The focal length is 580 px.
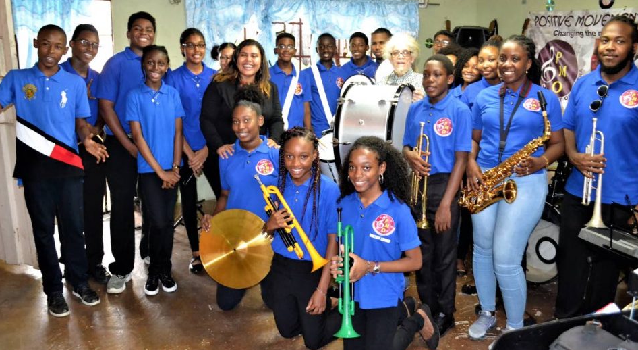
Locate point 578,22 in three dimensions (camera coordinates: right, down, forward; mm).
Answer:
(3195, -1873, 7130)

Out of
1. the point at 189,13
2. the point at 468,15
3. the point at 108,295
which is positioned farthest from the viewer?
the point at 468,15

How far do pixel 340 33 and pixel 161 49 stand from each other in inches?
179

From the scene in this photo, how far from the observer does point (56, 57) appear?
4057 mm

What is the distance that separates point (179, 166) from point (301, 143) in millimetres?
1475

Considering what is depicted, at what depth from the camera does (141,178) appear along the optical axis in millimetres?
4491

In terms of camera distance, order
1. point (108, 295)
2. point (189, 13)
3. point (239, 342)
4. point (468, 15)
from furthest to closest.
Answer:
1. point (468, 15)
2. point (189, 13)
3. point (108, 295)
4. point (239, 342)

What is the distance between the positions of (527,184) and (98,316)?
3108 mm

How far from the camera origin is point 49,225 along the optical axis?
4147 millimetres

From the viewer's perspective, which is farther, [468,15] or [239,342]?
[468,15]

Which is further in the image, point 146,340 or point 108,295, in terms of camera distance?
point 108,295

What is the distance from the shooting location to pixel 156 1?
25.9 ft

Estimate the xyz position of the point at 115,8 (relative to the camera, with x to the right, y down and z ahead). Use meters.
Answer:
(-2.70, -2.21, 7.73)

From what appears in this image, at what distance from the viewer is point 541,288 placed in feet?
15.8

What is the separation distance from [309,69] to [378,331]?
337cm

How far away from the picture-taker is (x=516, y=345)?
1.86 metres

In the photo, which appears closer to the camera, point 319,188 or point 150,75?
point 319,188

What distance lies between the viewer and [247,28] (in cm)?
798

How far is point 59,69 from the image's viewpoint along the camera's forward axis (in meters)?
4.14

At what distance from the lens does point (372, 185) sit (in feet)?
10.7

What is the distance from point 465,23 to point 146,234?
6760mm

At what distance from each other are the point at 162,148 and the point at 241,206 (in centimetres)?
92

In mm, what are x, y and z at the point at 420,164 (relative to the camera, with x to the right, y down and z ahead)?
(651, -67, 3708)
